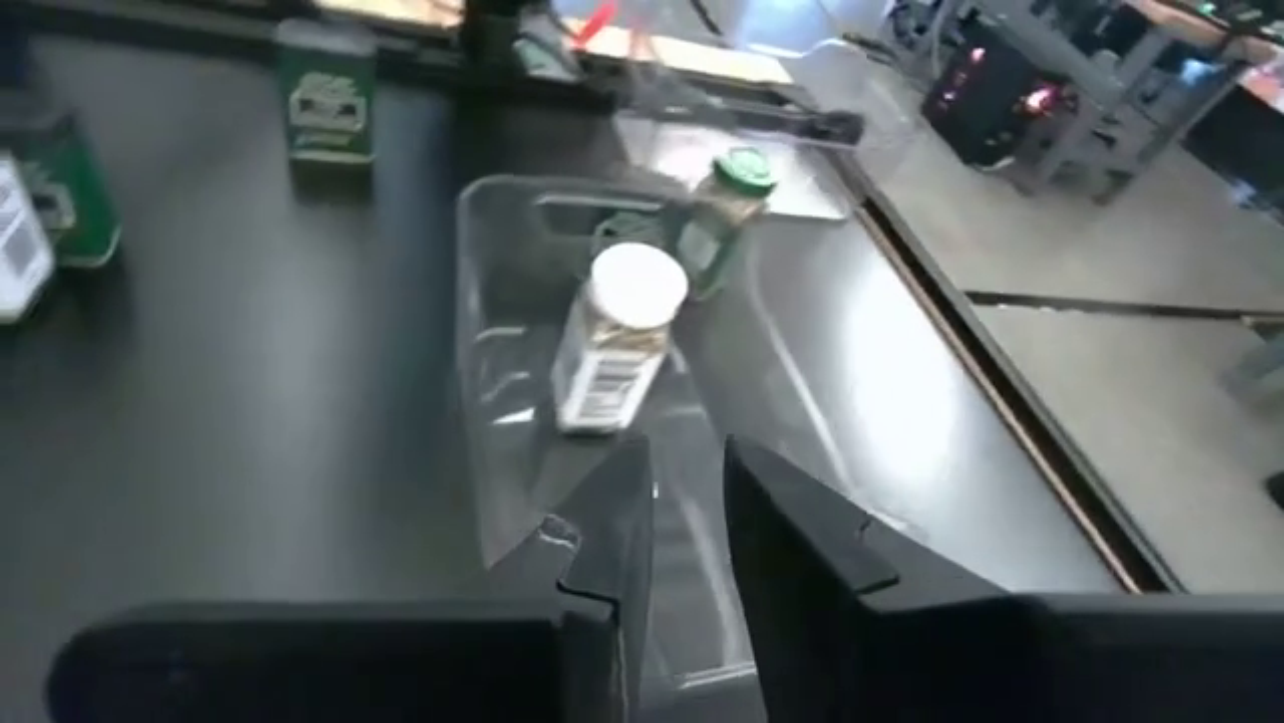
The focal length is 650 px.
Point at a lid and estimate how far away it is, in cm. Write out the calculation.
Pixel: (634, 278)
Opposite edges: (590, 286), (687, 286)
Apparent size = 687 - 590 = 97 px
Real size ≈ 4.6 cm
Depth = focal length × real size / apparent size = 650 × 4.6 / 97 = 30.8 cm
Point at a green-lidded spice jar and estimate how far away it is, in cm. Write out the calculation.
Pixel: (324, 51)
Opposite edges: (281, 89), (373, 93)
Apparent size = √((373 - 281)² + (93 - 89)²) = 92 px
Real size ≈ 5.7 cm
Depth = focal length × real size / apparent size = 650 × 5.7 / 92 = 40.3 cm
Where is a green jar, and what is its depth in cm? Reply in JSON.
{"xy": [43, 137], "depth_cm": 29.8}
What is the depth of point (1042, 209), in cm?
298.0
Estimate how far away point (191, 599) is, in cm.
26.7
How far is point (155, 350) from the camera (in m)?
0.334
